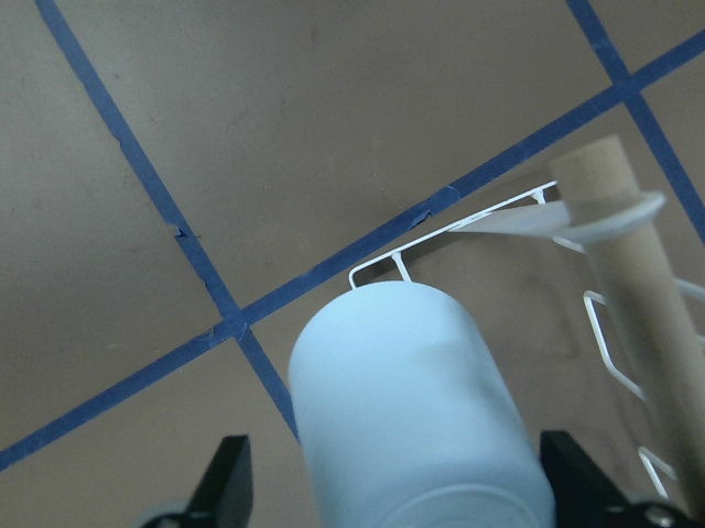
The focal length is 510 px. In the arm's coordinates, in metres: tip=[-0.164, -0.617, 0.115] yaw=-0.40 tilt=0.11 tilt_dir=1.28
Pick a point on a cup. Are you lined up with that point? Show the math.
Cup: at (420, 408)
Spot straight below the gripper: (392, 448)
Gap right in the image ≈ 0.006 m
Gap up in the image ≈ 0.021 m
Image right, in the arm's axes = (cos(yaw), sin(yaw)) = (cos(-0.40), sin(-0.40)) = (0.921, -0.389)
Image up, in the arm's axes = (-sin(yaw), cos(yaw)) = (0.389, 0.921)
Move = gap right × image right + gap up × image up = 0.006 × (0.921, -0.389) + 0.021 × (0.389, 0.921) = (0.014, 0.017) m
Target = tip + move = (-0.164, -0.617) + (0.014, 0.017) = (-0.150, -0.600) m
Distance to move = √(0.014² + 0.017²) = 0.022 m
Lined up (within 0.02 m)? 0.022 ≥ 0.02, so no
